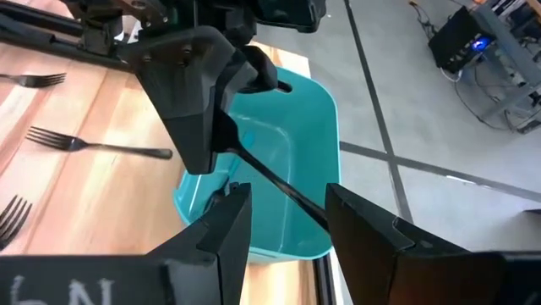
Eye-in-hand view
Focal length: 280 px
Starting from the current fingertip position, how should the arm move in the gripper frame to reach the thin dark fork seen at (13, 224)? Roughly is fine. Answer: I'd say 29 cm to the left, 13 cm down and 16 cm forward.
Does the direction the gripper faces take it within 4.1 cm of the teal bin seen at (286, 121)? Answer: No
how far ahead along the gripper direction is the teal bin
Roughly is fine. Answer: Estimated 39 cm.
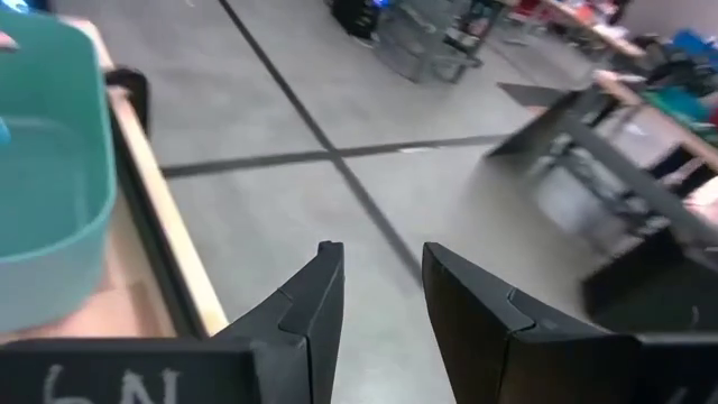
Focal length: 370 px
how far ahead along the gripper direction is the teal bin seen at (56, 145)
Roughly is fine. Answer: Estimated 29 cm.
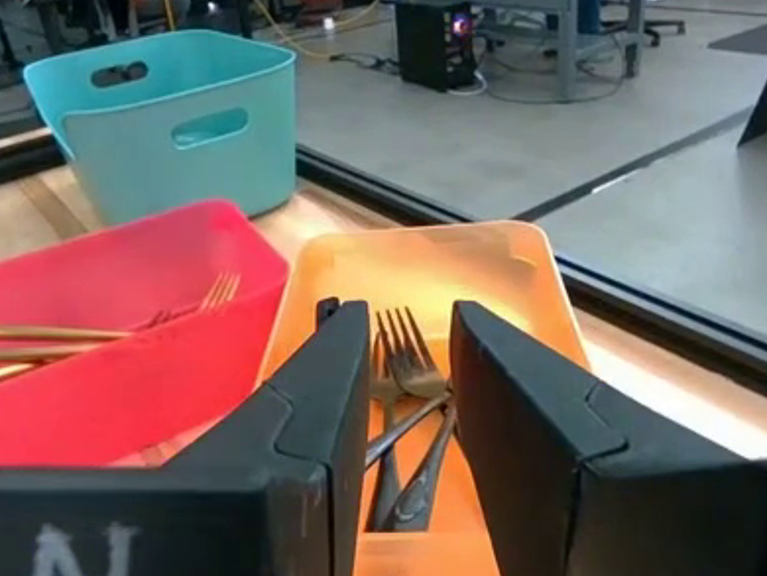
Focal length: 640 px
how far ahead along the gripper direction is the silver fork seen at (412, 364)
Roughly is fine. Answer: Estimated 16 cm.
